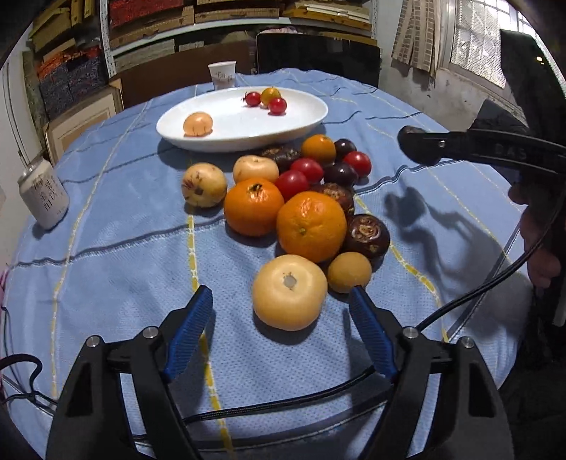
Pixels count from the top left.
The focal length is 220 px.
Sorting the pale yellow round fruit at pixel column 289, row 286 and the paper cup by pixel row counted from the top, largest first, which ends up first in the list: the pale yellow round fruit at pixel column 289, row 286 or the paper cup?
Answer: the pale yellow round fruit
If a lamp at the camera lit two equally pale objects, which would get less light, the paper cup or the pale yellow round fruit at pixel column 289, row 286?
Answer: the paper cup
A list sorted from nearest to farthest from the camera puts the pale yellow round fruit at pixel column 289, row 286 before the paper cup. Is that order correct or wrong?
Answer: correct
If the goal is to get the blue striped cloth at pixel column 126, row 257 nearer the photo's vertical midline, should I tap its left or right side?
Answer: left
